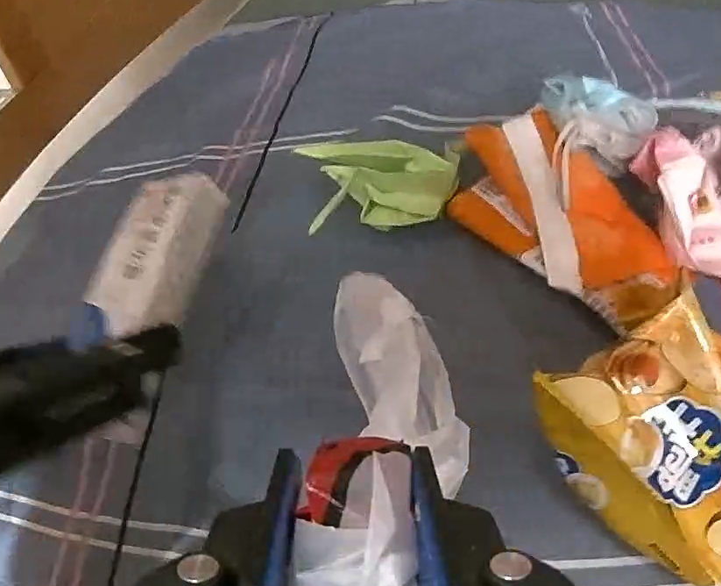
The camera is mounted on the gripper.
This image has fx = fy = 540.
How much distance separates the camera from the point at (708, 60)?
roughly 40.0cm
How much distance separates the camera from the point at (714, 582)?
roughly 14.8cm
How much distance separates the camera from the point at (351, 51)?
roughly 50.7cm
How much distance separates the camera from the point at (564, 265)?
roughly 25.6cm
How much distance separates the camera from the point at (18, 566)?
roughly 22.2cm
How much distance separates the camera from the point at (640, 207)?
roughly 27.3cm
